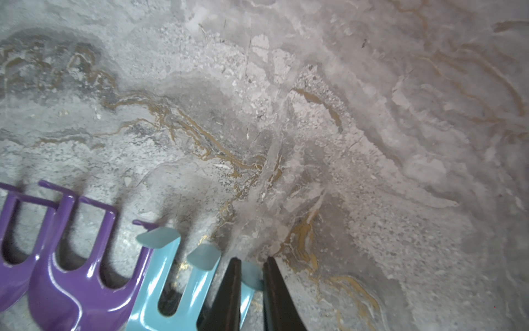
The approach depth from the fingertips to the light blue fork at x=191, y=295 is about 0.006 m.
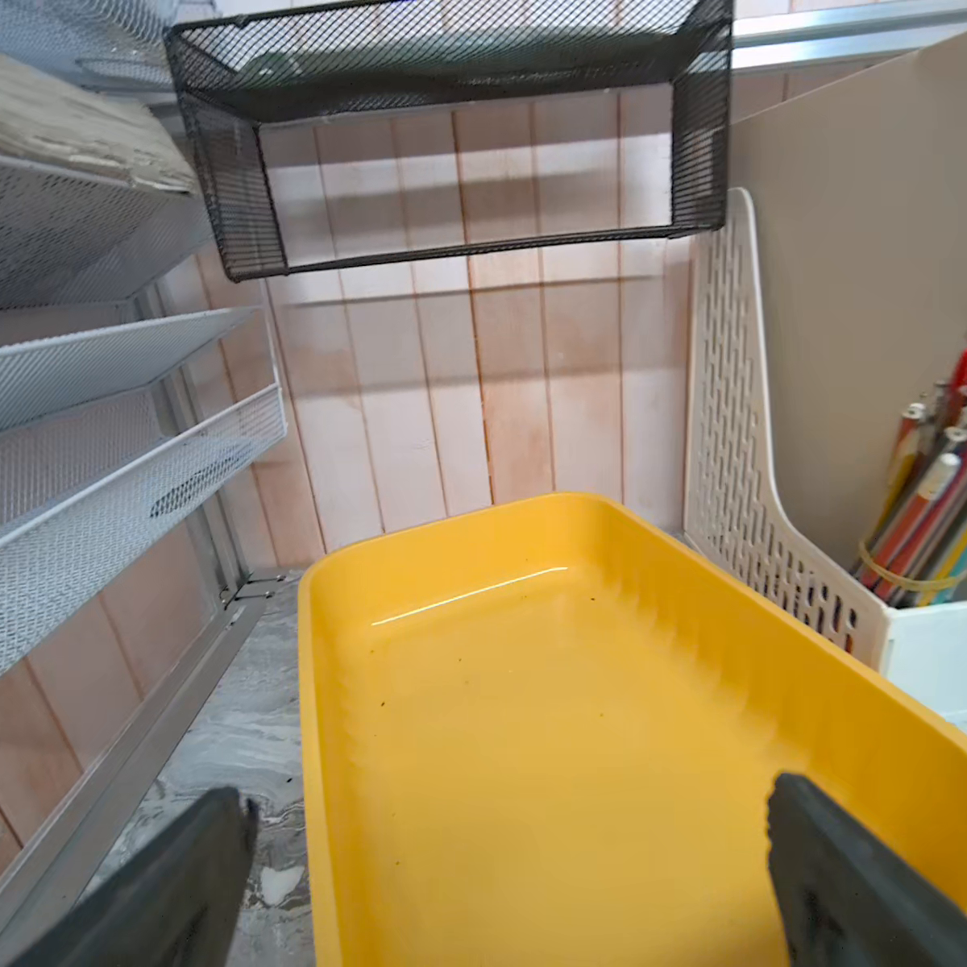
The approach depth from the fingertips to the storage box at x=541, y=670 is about 0.214 m.
